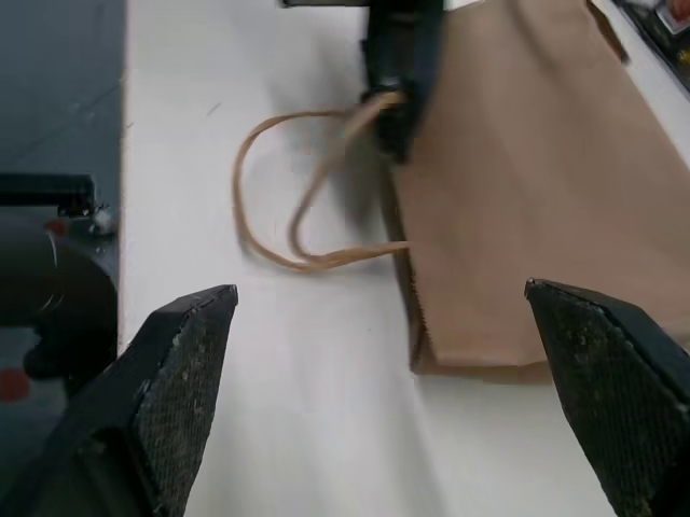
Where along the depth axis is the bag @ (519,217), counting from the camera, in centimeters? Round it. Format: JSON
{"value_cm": 19}
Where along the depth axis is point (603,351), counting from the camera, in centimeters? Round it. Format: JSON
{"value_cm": 7}
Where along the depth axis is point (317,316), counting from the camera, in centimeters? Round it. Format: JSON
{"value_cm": 19}
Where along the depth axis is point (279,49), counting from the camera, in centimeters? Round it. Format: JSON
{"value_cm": 26}
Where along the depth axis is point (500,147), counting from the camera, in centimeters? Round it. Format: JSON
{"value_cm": 20}
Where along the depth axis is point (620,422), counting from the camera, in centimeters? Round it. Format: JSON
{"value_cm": 7}
